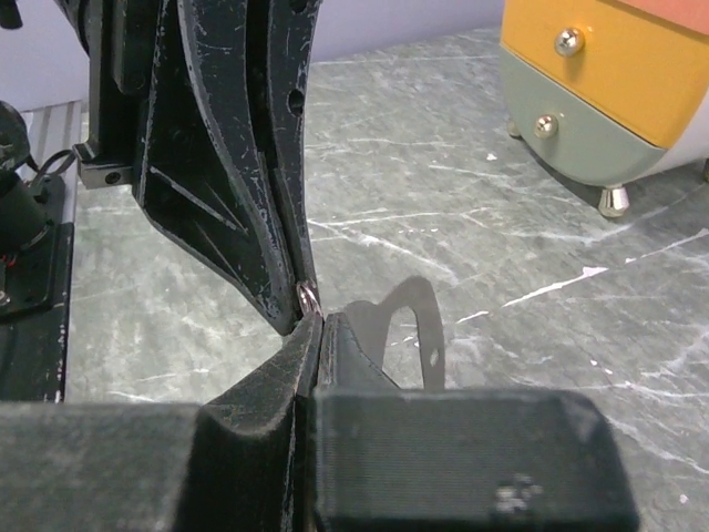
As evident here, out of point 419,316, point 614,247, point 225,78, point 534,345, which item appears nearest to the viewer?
point 225,78

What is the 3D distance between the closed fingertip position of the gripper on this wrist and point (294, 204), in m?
0.046

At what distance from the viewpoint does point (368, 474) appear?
3.1 cm

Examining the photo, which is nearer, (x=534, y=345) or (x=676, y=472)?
(x=676, y=472)

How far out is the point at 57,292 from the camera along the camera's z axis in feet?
1.336

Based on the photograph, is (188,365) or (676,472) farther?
(188,365)

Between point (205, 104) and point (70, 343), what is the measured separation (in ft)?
1.008

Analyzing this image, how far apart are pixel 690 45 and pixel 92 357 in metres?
0.471

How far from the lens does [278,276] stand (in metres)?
0.166

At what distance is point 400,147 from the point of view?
0.541 m

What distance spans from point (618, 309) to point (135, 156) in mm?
352

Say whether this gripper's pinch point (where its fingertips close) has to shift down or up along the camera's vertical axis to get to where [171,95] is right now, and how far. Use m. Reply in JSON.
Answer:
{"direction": "up", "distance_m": 0.075}

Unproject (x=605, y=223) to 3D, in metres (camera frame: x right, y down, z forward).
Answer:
(0.228, -0.039, 0.439)

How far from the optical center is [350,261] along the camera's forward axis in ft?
1.378

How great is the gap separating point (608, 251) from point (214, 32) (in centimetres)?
38.2

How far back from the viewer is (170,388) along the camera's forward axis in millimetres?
340

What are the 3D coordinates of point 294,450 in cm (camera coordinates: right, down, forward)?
(-0.7, 2.2, 5.8)

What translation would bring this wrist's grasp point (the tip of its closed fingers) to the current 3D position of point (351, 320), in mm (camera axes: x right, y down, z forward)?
(6, 25, 227)

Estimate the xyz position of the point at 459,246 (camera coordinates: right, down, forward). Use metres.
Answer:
(0.092, -0.017, 0.426)

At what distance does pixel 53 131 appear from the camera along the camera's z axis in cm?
60.6

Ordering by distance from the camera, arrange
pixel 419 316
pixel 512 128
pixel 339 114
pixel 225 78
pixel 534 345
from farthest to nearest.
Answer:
pixel 339 114 → pixel 512 128 → pixel 419 316 → pixel 534 345 → pixel 225 78

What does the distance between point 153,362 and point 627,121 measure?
40.5cm

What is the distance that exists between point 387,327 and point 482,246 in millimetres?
123

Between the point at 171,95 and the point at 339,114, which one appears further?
the point at 339,114

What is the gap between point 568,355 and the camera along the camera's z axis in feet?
1.130

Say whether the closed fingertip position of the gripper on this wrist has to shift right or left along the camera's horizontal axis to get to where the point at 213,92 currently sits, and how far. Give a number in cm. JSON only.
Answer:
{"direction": "left", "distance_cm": 3.6}

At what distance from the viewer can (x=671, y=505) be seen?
27.4 centimetres
